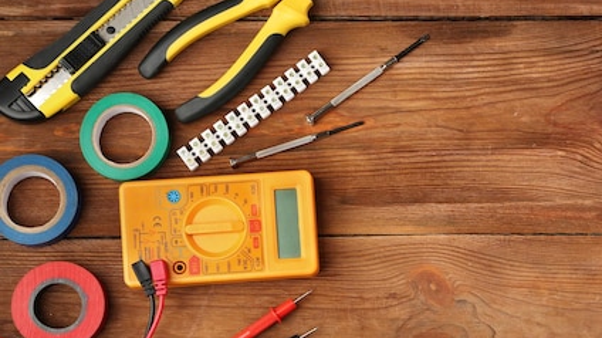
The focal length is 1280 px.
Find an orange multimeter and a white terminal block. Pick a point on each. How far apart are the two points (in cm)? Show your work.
Orange multimeter: pixel (222, 227), depth ~ 81.7 cm
White terminal block: pixel (253, 111), depth ~ 83.3 cm
Offset across the image ~ 7.8 cm
Depth offset = 83.3 - 81.7 = 1.6 cm
Total distance = sqrt(offset across the image**2 + depth offset**2) = sqrt(7.8**2 + 1.6**2) = 8.0 cm
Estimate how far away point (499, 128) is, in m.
0.847
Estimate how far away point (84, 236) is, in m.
0.830
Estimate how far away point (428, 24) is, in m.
0.848
